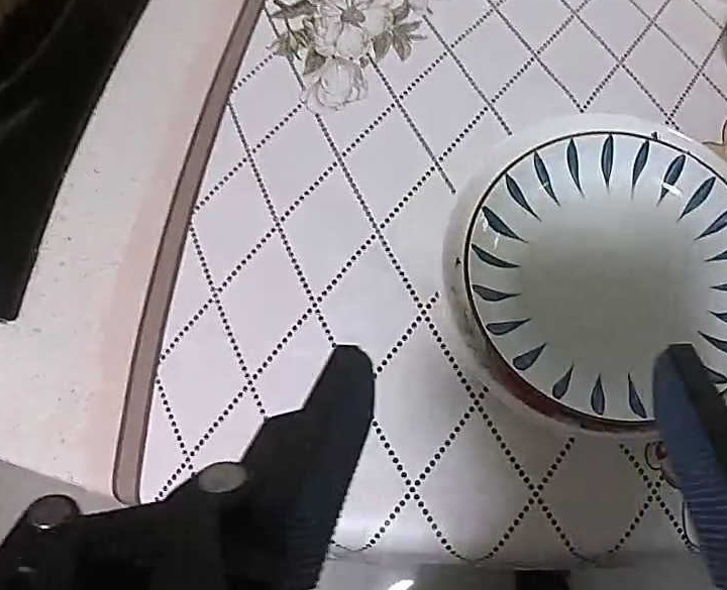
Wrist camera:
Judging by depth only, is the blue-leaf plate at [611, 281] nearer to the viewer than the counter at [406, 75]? Yes.
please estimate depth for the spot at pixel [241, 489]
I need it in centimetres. About 8.7 cm.
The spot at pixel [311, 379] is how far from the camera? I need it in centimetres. About 36.8 cm.
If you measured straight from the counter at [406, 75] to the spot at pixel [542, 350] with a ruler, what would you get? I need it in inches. About 9.3 in.
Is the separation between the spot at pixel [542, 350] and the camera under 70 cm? Yes.
